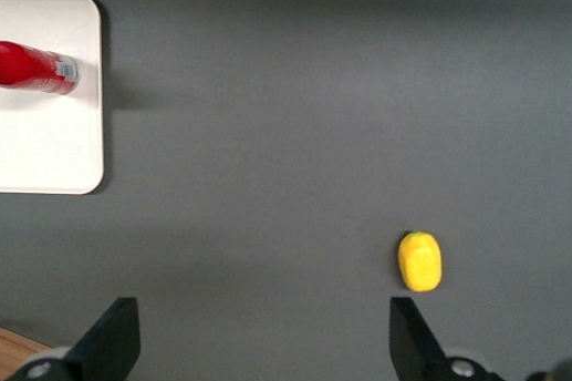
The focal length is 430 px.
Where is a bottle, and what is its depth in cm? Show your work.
Position in the image: (9, 64)
Edge pixels: (1, 85), (11, 42)
Span in pixels = √((11 − 1)² + (85 − 42)²) = 44 px
True span ≈ 4.7 cm
Depth = focal length × true span / span in pixels = 430 × 4.7 / 44 = 45.9 cm
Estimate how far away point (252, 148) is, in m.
0.57
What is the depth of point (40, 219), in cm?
58.5
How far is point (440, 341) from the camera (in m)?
0.59
